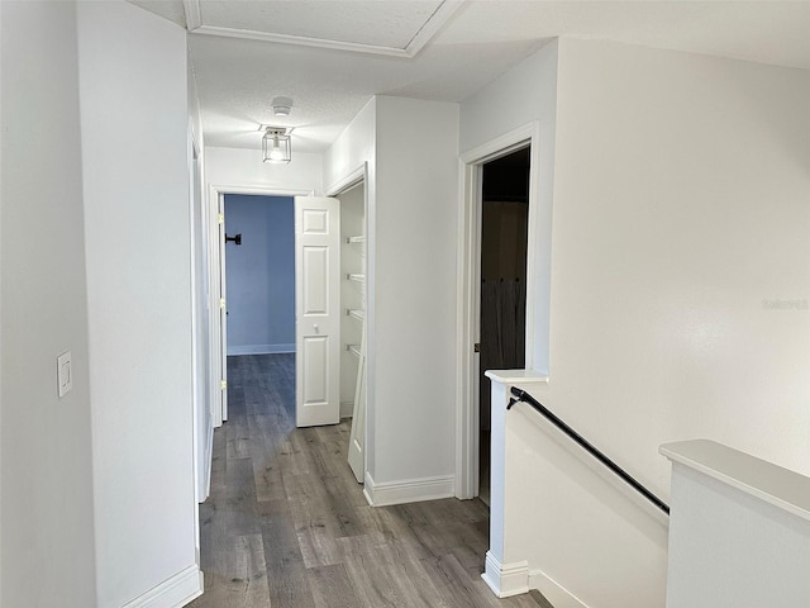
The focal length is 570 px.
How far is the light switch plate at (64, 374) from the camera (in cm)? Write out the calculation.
Endpoints: (63, 352), (65, 395)
Real size ≈ 12.8 cm
Size in the image = √((65 - 63)² + (395 - 352)²) = 43 px
Distance from the camera = focal length × real size / size in the image = 570 × 12.8 / 43 = 169.7 cm
